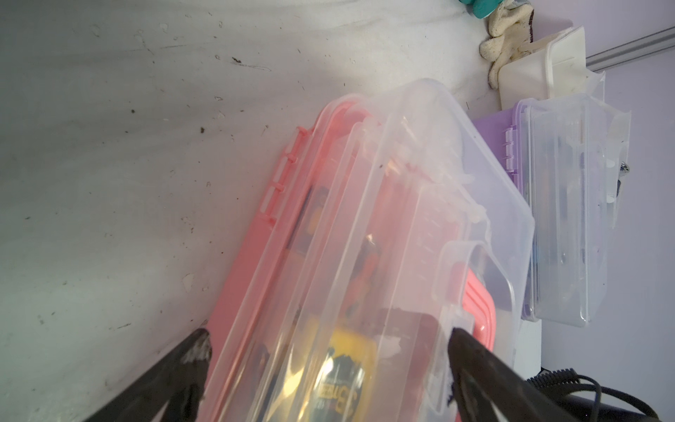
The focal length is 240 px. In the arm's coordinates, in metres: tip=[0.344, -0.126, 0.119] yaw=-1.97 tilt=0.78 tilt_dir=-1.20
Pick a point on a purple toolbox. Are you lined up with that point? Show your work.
Purple toolbox: at (512, 146)
Where the gripper would land, going straight down: (256, 285)
Error right in the image ≈ 0.298 m
Error up in the image ≈ 0.130 m
Image right, in the arm's axes = (cos(yaw), sin(yaw)) = (cos(-1.97), sin(-1.97)) = (-0.389, -0.921)
Image up, in the arm's axes = (-sin(yaw), cos(yaw)) = (0.921, -0.389)
Move = error right · image right + error up · image up = 0.298 · (-0.389, -0.921) + 0.130 · (0.921, -0.389) = (0.004, -0.325) m
Target = tip + move = (0.344, -0.126) + (0.004, -0.325) = (0.348, -0.451) m
Distance to move = √(0.004² + (-0.325)²) = 0.325 m
Lined up (within 0.02 m)? 0.325 ≥ 0.02, so no
